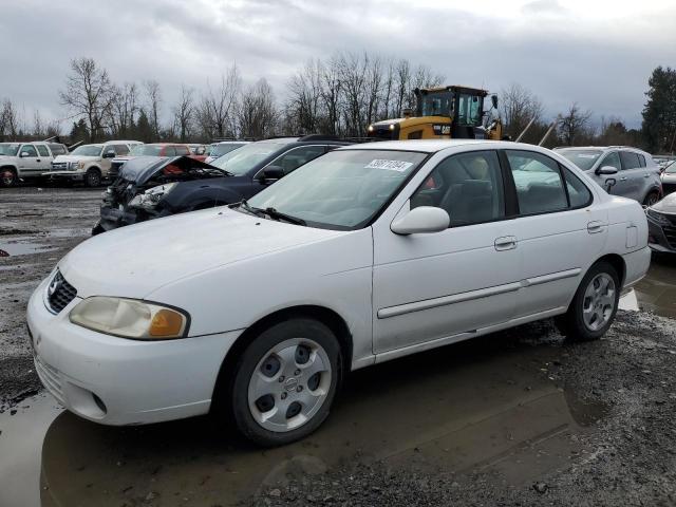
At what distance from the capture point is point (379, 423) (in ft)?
11.1

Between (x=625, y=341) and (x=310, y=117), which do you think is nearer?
(x=625, y=341)

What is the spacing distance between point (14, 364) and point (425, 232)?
123 inches

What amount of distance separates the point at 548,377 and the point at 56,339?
10.7 ft

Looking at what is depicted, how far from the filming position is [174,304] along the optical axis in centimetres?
266

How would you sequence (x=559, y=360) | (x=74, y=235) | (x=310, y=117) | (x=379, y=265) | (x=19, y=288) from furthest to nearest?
(x=310, y=117), (x=74, y=235), (x=19, y=288), (x=559, y=360), (x=379, y=265)

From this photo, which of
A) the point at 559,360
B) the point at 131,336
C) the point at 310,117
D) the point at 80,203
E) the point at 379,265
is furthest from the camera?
the point at 310,117

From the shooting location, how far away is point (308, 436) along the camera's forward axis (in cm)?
317

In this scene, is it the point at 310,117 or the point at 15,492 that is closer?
the point at 15,492

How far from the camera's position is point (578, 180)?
4594mm

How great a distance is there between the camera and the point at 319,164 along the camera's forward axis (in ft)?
14.5

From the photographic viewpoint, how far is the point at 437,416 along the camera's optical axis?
137 inches

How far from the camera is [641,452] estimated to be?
3.09 m

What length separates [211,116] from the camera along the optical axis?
61.5 meters

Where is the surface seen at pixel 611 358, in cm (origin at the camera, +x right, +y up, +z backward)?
(217, -84, -448)

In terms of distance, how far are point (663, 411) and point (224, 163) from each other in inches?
276

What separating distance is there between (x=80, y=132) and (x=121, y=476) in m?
59.0

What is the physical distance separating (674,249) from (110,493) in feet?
26.8

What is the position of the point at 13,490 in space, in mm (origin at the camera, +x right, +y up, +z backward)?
(-1548, -1130, -2684)

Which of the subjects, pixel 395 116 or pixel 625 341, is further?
pixel 395 116

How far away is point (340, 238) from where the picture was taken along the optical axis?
318cm

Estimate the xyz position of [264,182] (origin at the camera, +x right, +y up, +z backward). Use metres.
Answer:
(-1.02, 0.99, -7.80)

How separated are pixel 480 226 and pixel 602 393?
1425mm
